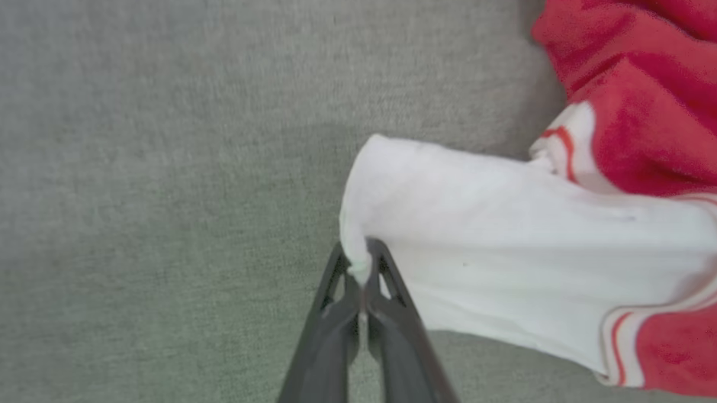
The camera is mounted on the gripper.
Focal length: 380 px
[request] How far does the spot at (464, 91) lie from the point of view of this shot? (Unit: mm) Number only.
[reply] 134
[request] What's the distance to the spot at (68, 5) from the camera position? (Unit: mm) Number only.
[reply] 127
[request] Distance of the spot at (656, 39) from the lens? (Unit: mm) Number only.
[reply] 112
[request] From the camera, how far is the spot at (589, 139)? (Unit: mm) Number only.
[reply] 118
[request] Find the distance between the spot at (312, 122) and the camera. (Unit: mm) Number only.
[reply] 129
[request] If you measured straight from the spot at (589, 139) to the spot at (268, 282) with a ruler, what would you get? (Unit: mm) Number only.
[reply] 114
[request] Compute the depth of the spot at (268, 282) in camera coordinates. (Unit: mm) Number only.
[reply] 126
